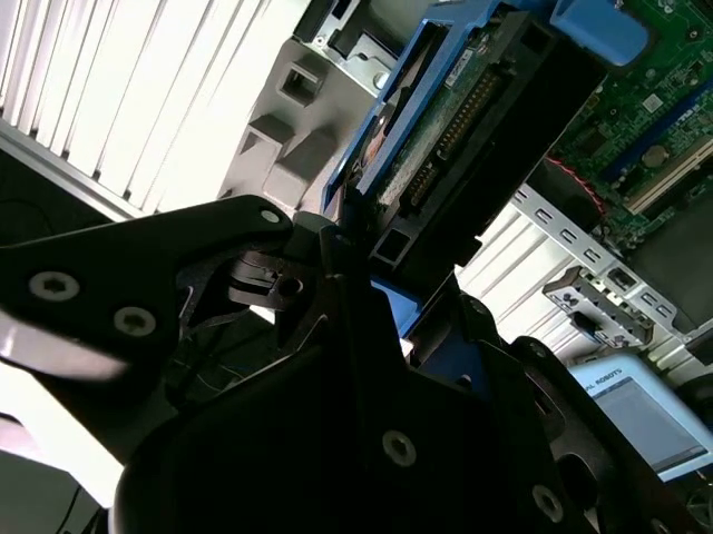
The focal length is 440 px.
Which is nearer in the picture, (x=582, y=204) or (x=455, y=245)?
(x=455, y=245)

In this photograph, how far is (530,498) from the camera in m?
0.070

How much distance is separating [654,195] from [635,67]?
113 millimetres

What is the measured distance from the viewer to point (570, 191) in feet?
0.915

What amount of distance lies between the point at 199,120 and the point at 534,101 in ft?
1.373

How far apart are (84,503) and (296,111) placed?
960 millimetres

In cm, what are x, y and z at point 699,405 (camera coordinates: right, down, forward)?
(41.2, 16.9, 52.2)

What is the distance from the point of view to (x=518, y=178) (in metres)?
0.114

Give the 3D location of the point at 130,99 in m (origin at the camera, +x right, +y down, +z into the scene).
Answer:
(-0.232, -0.171, 0.453)

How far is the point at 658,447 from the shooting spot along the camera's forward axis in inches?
21.54

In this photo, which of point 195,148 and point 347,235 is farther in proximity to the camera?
point 195,148

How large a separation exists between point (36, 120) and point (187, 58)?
0.656 feet

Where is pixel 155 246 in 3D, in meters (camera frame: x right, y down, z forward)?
(-0.038, -0.003, 0.084)

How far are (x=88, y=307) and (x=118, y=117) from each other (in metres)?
0.478

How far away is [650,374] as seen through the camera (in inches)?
19.47

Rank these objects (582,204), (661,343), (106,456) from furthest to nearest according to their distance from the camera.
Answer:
1. (661,343)
2. (582,204)
3. (106,456)

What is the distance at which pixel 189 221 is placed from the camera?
95 mm

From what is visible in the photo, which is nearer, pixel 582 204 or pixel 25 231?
pixel 582 204

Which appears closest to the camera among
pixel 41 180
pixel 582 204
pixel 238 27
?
pixel 582 204

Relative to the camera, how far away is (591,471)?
0.325 ft

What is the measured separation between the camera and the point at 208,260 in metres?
0.092

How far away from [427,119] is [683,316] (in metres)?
0.315

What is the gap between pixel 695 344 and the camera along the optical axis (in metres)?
0.307
